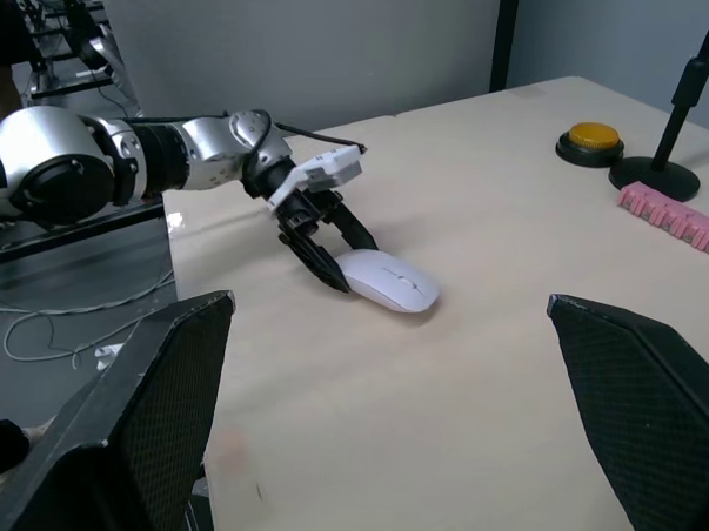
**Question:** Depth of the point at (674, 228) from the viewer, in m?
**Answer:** 0.487

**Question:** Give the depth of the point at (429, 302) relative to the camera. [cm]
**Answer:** 40.1

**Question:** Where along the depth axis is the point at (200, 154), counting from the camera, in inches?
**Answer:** 15.9

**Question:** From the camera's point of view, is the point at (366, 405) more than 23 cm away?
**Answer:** yes

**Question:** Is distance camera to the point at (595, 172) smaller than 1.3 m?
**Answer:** yes

